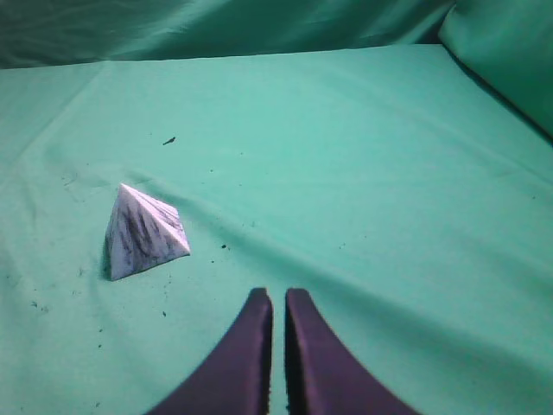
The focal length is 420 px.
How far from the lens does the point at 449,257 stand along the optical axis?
29.6 centimetres

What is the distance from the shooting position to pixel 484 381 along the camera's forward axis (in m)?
0.227

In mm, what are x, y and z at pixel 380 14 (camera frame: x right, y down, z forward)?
(139, -241, 580)

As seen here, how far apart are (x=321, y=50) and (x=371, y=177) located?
0.311m

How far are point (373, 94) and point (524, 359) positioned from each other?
334mm

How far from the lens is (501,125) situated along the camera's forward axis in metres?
0.422

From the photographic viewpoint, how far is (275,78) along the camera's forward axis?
562 millimetres

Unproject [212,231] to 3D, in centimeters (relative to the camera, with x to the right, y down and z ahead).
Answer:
(-5.3, 3.2, 34.1)

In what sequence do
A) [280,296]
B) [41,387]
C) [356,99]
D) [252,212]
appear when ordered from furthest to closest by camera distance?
[356,99] > [252,212] > [41,387] > [280,296]

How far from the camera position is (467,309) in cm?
26.3

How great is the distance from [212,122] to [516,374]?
371 millimetres

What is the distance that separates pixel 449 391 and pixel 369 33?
497 mm

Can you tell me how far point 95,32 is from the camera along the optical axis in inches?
24.71

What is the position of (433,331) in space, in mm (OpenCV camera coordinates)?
(92, 83, 253)

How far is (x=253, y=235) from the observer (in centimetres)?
33.3

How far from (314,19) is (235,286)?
1.414ft

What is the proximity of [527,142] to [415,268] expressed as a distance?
0.198 m

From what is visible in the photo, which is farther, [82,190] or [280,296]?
[82,190]

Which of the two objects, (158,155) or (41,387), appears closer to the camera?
(41,387)

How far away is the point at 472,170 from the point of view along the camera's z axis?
37.0 cm

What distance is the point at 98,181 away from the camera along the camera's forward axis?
41.2cm

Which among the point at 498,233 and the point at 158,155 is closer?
the point at 498,233

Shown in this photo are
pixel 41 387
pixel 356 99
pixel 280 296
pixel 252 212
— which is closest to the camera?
pixel 280 296
